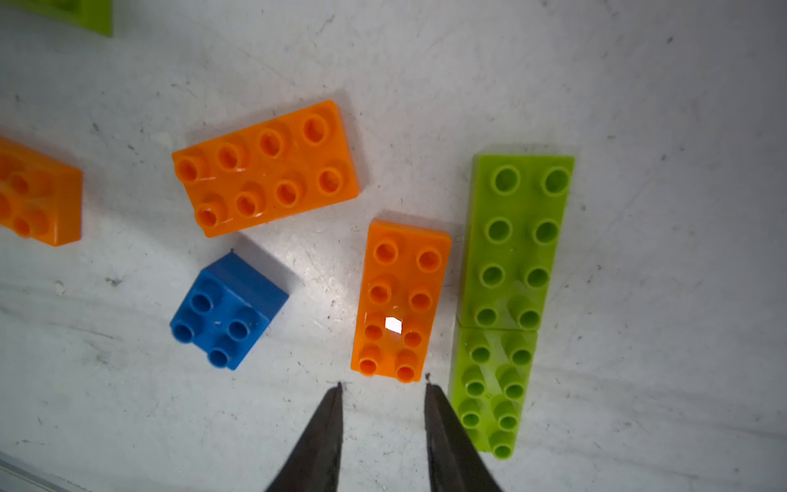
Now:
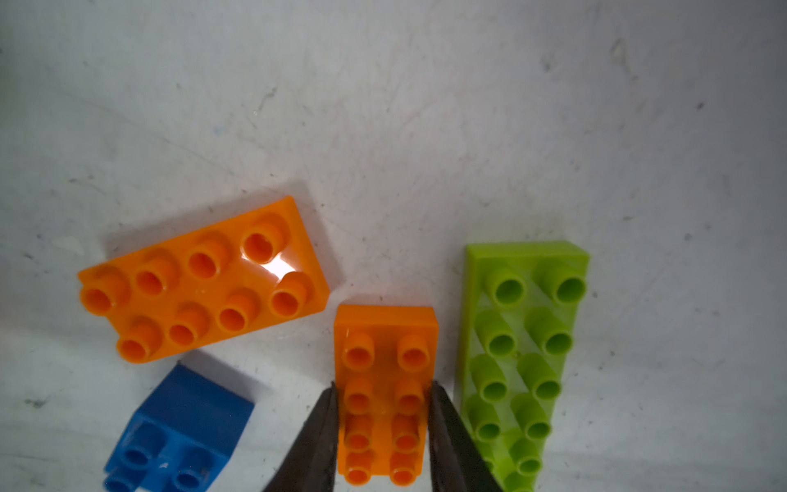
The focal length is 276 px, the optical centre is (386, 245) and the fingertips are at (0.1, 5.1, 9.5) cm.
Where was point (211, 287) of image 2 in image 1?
[270, 170]
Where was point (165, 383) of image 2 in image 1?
[222, 260]
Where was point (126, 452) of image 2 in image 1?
[194, 297]
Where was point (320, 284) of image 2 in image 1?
[355, 174]
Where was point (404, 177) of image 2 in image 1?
[427, 92]
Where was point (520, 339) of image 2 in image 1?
[515, 227]
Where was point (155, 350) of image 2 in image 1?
[224, 220]
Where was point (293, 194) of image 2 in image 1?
[338, 102]
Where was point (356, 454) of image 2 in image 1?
[369, 345]
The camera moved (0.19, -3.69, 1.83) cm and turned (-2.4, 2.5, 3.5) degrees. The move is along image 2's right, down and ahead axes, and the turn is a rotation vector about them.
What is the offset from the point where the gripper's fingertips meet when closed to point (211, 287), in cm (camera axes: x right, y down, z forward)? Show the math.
Same point in image 1: (270, 170)
Lens distortion: small
With the camera's turn undone = (270, 170) rotated by (2.4, -2.5, -3.5) degrees = (249, 164)
Parallax in y = 164 - 287 = -123 px
Pixels from centre = 164 - 245 = -81 px
Depth = (focal length * move down - pixels from centre * move ahead) / parallax = (276 * (-3.69) - (-81) * 1.83) / (-123) = (-1018.44 - (-148.23)) / (-123) = -870.21 / (-123) = 7.1 cm
Right of the camera = (x - centre x) * depth / focal length = (211 - 386) * 7.1 / 276 = -4.5 cm
Down from the camera = (y - centre y) * depth / focal length = (287 - 245) * 7.1 / 276 = 1.1 cm
Offset = (right, down, depth) - fingertips = (-4.5, 1.1, 7.1) - (0.1, 5.1, 9.5) = (-4.6, -4.0, -2.4) cm
If I closed now, would that point be between the fingertips? no
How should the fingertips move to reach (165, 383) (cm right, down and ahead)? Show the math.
Same point in image 1: (222, 260)
Lens distortion: small
With the camera's turn undone = (222, 260) rotated by (2.4, -2.5, -3.5) degrees = (207, 259)
Parallax in y = 259 - 383 = -124 px
Pixels from centre = 259 - 245 = 14 px
Depth = (focal length * move down - pixels from centre * move ahead) / parallax = (276 * (-3.69) - 14 * 1.83) / (-124) = (-1018.44 - 25.62) / (-124) = -1044.06 / (-124) = 8.4 cm
Right of the camera: about -6.7 cm
Down from the camera: about 3.9 cm
Offset = (right, down, depth) - fingertips = (-6.7, 3.9, 8.4) - (0.1, 5.1, 9.5) = (-6.8, -1.2, -1.1) cm
If I closed now, would that point be between the fingertips? no
